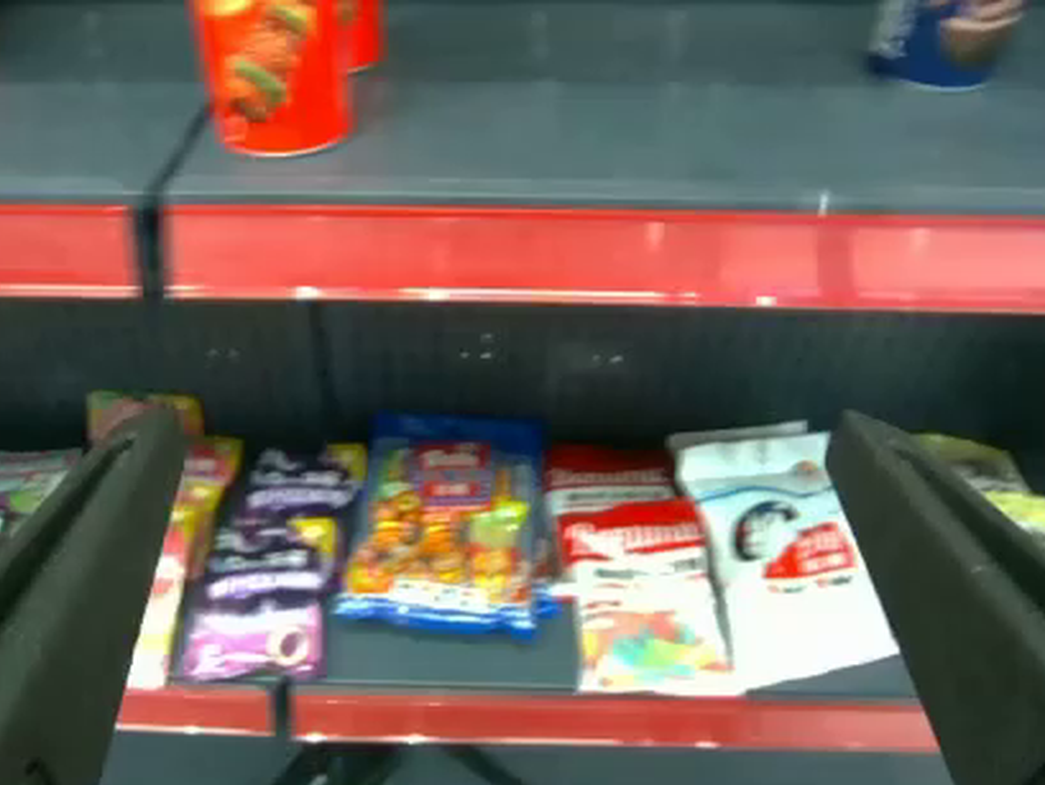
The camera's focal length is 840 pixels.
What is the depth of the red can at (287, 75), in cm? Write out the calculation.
Physical span ~ 6.4 cm
Opposite edges: (207, 80), (345, 72)
Span in pixels = sqrt((345 - 207)**2 + (80 - 72)**2) = 138 px
Depth = focal length * physical span / span in pixels = 840 * 6.4 / 138 = 39.0 cm
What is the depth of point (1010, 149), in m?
0.40
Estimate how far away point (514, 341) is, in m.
0.77
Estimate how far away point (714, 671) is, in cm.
65.7
